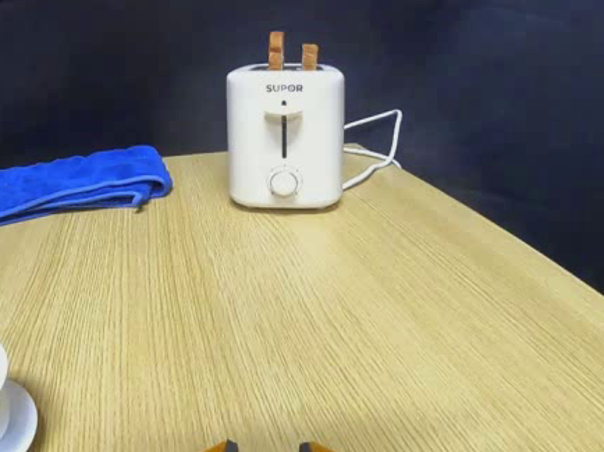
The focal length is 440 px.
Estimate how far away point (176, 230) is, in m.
0.45
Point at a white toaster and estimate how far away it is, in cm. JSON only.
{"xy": [287, 102], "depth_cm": 42.6}
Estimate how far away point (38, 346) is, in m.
0.27
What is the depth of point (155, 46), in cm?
57.2
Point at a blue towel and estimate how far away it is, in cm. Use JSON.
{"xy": [113, 178], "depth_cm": 52.5}
